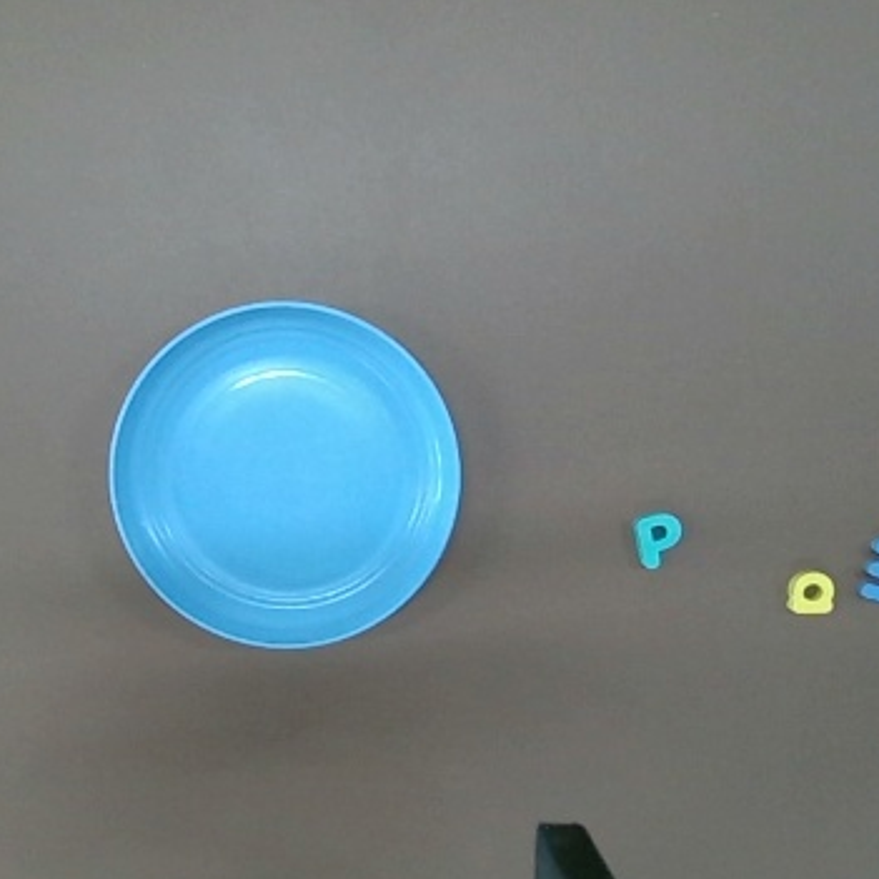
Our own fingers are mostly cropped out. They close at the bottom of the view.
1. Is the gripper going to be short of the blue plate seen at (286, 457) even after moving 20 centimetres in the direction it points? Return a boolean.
True
